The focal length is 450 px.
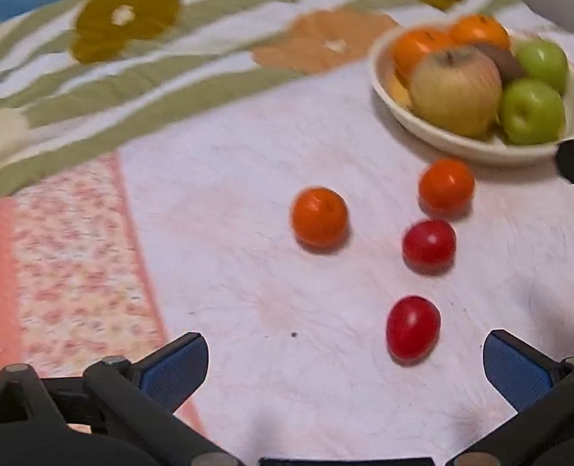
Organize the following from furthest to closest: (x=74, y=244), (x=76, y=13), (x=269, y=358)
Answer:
(x=76, y=13)
(x=74, y=244)
(x=269, y=358)

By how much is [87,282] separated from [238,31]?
63.9 cm

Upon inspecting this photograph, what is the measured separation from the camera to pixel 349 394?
0.756ft

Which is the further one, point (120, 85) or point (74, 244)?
point (120, 85)

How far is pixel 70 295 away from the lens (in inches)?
11.33

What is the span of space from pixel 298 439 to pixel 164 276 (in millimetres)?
137

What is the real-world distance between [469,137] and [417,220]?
0.305 ft

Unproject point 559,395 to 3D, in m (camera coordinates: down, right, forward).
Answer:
(0.033, 0.054, 0.073)

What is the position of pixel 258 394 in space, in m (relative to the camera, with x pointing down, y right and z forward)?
(0.089, -0.018, 0.237)

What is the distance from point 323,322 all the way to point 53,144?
640 millimetres

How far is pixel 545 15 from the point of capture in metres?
0.925

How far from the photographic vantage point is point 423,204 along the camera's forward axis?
30.0 cm

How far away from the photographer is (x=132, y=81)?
2.408ft

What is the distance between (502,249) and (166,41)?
74.6 cm

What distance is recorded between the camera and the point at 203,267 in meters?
0.290

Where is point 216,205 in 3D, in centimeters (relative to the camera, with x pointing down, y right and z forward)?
(-1.9, -5.1, 31.9)

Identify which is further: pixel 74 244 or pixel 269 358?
pixel 74 244

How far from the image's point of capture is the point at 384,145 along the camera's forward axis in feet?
1.106

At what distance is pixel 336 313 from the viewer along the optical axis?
10.25 inches

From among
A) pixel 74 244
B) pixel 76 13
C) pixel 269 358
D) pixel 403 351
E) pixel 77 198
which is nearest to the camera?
pixel 403 351

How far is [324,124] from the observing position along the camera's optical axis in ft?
1.170

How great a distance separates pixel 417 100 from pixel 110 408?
289 millimetres

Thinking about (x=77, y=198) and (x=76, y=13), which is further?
(x=76, y=13)
